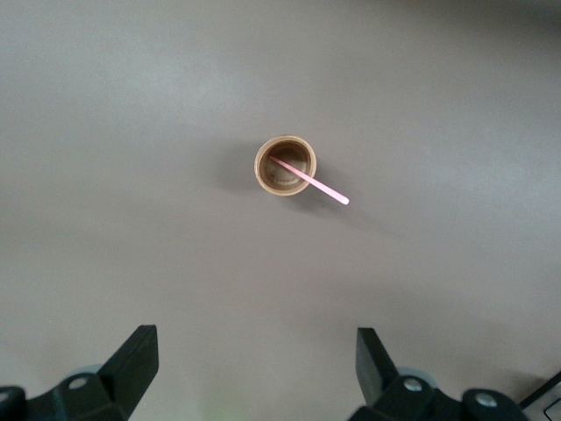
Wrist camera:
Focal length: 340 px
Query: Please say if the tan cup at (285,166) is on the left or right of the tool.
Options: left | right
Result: right
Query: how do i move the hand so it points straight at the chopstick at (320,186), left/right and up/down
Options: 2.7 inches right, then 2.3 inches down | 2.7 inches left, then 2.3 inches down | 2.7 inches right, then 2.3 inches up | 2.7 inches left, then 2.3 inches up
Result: 2.7 inches right, then 2.3 inches up
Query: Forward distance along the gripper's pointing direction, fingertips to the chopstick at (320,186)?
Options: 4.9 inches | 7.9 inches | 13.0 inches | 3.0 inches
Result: 13.0 inches
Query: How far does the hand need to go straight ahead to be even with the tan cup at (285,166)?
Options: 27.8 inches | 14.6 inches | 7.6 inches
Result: 14.6 inches
